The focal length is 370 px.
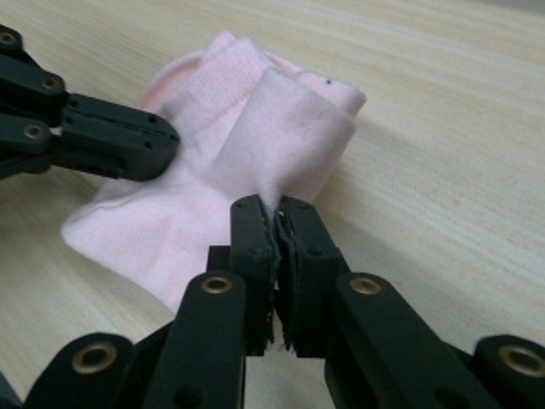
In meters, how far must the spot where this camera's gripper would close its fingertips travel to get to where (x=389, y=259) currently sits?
0.044

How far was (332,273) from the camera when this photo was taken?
73mm

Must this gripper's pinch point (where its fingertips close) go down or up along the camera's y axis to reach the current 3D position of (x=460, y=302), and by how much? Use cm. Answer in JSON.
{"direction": "down", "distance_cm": 2.3}

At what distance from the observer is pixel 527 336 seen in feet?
0.366

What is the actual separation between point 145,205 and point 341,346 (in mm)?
64

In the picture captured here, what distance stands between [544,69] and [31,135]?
17.7cm

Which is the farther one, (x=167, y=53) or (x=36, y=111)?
(x=167, y=53)

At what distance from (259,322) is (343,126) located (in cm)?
4.9

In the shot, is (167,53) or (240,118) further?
(167,53)

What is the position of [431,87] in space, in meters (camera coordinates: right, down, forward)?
(0.060, -0.044, 0.147)

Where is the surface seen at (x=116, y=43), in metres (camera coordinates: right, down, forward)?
(-0.086, -0.089, 0.195)

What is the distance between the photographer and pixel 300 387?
0.117 meters

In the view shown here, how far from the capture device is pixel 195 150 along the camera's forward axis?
0.372 feet

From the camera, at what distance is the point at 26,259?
15.5 centimetres

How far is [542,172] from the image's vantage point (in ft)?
0.418

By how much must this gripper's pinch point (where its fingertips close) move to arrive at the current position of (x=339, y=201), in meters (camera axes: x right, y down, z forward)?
(0.026, -0.007, 0.024)

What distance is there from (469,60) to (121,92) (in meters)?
0.154

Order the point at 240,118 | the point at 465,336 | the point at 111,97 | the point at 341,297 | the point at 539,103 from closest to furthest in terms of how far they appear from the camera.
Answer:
the point at 341,297 < the point at 240,118 < the point at 465,336 < the point at 539,103 < the point at 111,97

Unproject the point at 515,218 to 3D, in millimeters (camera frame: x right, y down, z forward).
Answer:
(76, 5, 124)

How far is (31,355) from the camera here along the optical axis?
13.8cm

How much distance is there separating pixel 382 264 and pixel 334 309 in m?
0.062

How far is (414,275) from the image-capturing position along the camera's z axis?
0.123 meters

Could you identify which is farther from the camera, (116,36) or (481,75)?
(116,36)

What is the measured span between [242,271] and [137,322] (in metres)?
0.083

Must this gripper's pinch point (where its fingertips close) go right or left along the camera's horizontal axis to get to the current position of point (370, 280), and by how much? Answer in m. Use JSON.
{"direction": "right", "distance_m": 0.020}

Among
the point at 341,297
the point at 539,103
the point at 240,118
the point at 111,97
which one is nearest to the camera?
the point at 341,297

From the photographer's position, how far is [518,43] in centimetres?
14.6
